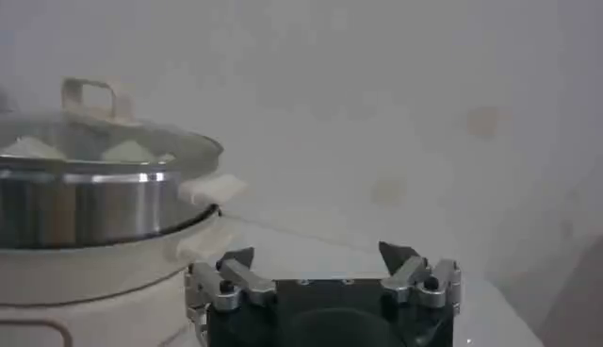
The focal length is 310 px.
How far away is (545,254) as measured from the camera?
61.4cm

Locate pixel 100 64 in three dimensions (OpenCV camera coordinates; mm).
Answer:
(-482, -270, 726)

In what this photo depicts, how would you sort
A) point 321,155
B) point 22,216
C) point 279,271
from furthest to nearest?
point 321,155 > point 279,271 > point 22,216

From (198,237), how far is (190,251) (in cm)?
2.1

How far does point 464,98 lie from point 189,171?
0.515 meters

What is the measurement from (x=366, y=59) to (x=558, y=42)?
0.325 m

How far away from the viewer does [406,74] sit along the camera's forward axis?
23.46 inches

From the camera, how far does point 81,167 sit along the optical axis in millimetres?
247

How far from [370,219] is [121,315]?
19.45 inches

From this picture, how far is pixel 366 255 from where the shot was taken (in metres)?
0.670

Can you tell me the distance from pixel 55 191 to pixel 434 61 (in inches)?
23.63

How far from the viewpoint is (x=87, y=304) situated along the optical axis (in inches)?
11.10

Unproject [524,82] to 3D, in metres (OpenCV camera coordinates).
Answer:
(0.395, -0.175, 0.556)

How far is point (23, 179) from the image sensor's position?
0.764 ft

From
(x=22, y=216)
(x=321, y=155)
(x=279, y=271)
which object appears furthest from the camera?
(x=321, y=155)

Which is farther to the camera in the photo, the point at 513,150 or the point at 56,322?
the point at 513,150

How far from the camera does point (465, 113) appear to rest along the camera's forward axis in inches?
23.16

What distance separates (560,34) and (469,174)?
0.277 metres

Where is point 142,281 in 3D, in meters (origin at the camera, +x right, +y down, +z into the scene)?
(-0.162, 0.101, 0.310)

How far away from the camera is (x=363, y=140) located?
641 mm

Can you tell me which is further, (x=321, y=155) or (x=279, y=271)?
(x=321, y=155)

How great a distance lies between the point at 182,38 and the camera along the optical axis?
0.680 meters

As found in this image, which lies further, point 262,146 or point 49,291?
point 262,146
